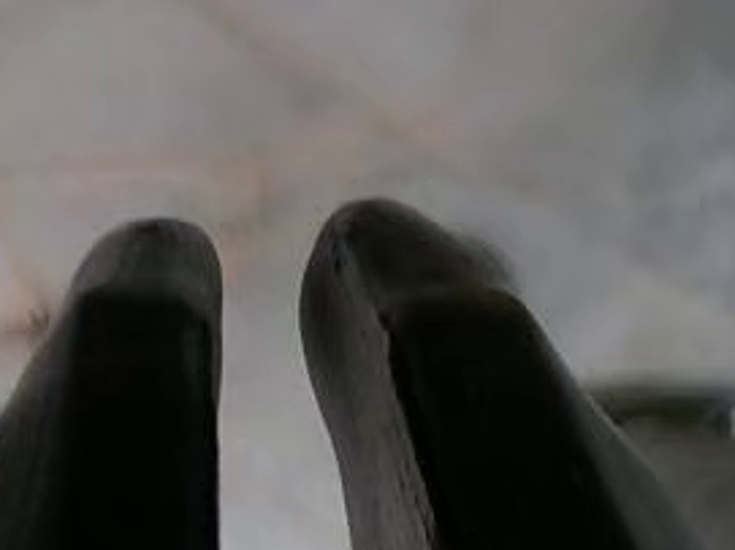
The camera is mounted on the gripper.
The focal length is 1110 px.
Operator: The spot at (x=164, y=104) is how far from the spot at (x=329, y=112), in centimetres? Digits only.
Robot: 10.5
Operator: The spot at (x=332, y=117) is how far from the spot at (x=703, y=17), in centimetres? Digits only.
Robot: 22.9
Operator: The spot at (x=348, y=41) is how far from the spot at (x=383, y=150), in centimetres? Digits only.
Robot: 7.1
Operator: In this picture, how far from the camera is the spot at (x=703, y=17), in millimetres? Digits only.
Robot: 684
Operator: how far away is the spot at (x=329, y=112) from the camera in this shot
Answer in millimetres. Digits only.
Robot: 681
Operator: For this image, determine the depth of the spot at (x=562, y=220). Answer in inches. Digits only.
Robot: 27.2
